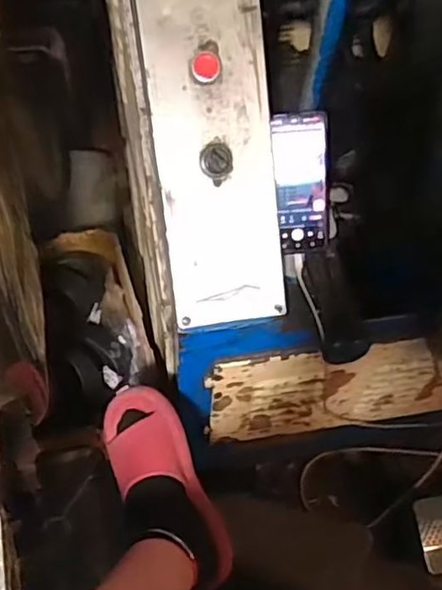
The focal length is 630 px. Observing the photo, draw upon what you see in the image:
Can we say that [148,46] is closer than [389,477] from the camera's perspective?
Yes

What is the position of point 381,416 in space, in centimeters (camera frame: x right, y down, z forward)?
(26.6, 20.5, 103.8)

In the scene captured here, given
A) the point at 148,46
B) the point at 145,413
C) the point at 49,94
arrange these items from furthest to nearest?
the point at 49,94
the point at 145,413
the point at 148,46

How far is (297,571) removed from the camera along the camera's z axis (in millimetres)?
1228

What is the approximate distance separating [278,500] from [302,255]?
26.31 inches

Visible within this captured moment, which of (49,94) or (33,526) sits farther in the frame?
(49,94)

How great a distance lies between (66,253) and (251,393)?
40.6 centimetres

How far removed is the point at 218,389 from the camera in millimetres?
846

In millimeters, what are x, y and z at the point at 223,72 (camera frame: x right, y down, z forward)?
(1, -226, 699)

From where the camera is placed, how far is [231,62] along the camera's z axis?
27.52 inches

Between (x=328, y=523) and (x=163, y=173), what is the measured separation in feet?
2.807

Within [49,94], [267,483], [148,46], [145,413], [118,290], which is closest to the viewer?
[148,46]

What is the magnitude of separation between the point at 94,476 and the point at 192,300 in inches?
14.93

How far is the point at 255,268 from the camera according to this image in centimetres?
72.0

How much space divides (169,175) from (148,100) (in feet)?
0.253

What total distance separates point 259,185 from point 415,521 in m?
0.773

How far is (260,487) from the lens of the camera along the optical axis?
4.191ft

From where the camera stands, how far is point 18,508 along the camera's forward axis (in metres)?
0.718

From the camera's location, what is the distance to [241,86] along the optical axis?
0.703 meters

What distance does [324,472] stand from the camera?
1315mm

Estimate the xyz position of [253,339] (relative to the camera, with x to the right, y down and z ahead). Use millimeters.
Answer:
(39, 56, 768)

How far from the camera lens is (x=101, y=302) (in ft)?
3.520

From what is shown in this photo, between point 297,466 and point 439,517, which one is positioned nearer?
point 439,517
